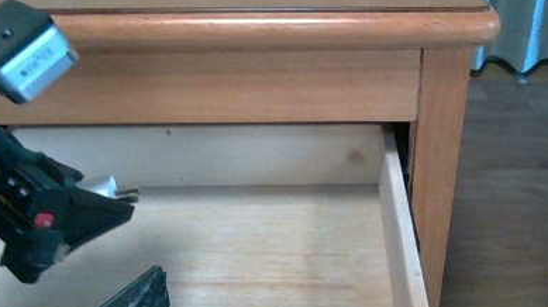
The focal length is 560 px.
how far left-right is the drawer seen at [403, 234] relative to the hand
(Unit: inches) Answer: 1.3 in right
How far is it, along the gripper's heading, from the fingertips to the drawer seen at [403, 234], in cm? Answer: 22.8 cm
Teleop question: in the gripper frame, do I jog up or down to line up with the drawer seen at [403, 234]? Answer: down
